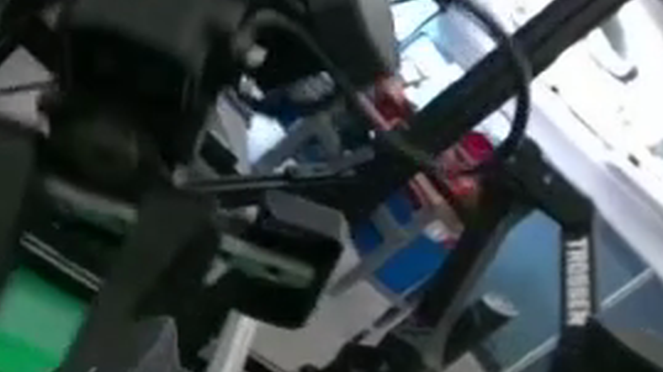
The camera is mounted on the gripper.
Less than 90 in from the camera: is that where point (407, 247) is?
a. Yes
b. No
b.
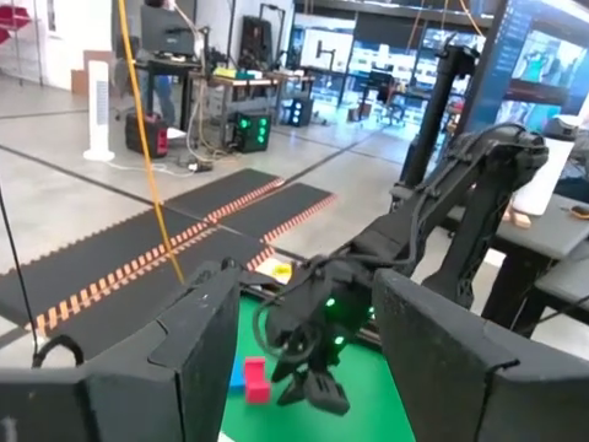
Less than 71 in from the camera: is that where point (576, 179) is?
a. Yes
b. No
b.
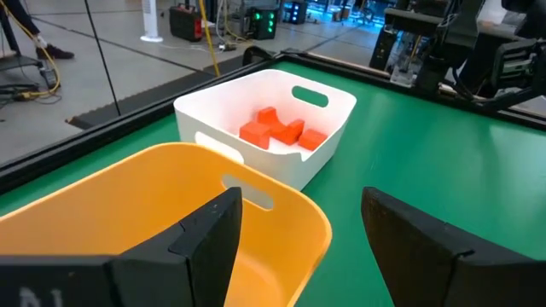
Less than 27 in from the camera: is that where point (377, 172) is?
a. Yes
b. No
a.
